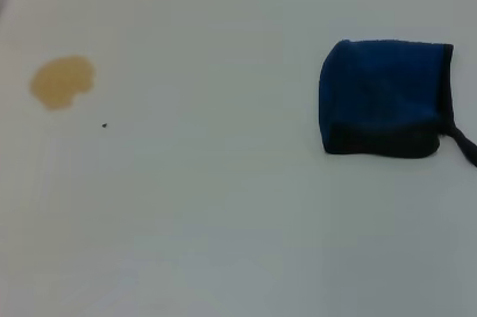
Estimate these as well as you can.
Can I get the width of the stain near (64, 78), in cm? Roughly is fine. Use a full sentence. The breadth of the stain near (64, 78) is about 6 cm.
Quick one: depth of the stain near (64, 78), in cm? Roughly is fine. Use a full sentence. The distance between the lens and the stain near (64, 78) is 63 cm.
